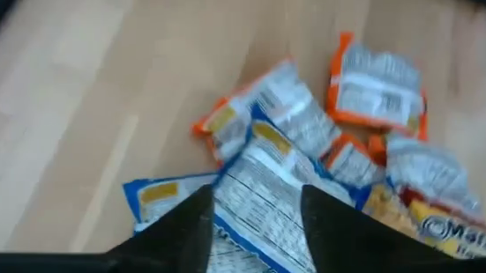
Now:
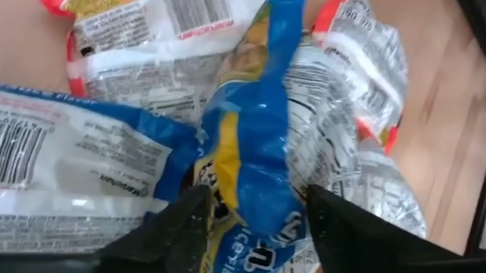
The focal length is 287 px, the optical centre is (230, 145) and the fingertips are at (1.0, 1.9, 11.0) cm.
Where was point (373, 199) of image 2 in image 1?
[406, 169]
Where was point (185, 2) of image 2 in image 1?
[257, 106]
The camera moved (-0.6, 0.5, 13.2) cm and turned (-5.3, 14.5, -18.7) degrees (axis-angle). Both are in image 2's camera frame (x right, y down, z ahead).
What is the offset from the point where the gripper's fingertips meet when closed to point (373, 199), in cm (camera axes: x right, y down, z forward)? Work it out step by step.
Same point in image 1: (406, 169)
Lens distortion: small
Without the rotation = (406, 169) rotated by (5.3, -14.5, 18.7) degrees = (307, 179)
Shift in x = 307 − 373 = -66 px
Pixels from centre = 307 − 230 = 77 px
Depth = (focal length × move right − pixels from centre × move ahead) / shift = (287 × (-0.6) − 77 × 13.2) / (-66) = (-172.2 − 1016.4) / (-66) = -1188.6 / (-66) = 18.0 cm
Right of the camera = (x − centre x) × depth / focal length = (373 − 230) × 18.0 / 287 = 9.0 cm
Down from the camera = (y − centre y) × depth / focal length = (199 − 145) × 18.0 / 287 = 3.4 cm
From the fingertips = (right, down, depth) − fingertips = (9.0, 3.4, 18.0) − (1.0, 1.9, 11.0) = (8.0, 1.5, 7.0) cm
Would the fingertips close on that exact spot? no
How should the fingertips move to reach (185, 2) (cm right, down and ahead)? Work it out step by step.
Same point in image 1: (257, 106)
Lens distortion: small
Without the rotation = (257, 106) rotated by (5.3, -14.5, 18.7) degrees = (201, 78)
Shift in y = 78 − 2 = 76 px
Pixels from centre = 78 − 145 = -67 px
Depth = (focal length × move down − pixels from centre × move ahead) / shift = (287 × 0.5 − (-67) × 13.2) / 76 = (143.5 − (-884.4)) / 76 = 1027.9 / 76 = 13.5 cm
Right of the camera = (x − centre x) × depth / focal length = (185 − 230) × 13.5 / 287 = -2.1 cm
Down from the camera = (y − centre y) × depth / focal length = (2 − 145) × 13.5 / 287 = -6.7 cm
From the fingertips = (right, down, depth) − fingertips = (-2.1, -6.7, 13.5) − (1.0, 1.9, 11.0) = (-3.1, -8.6, 2.5) cm
Would the fingertips close on that exact spot? no
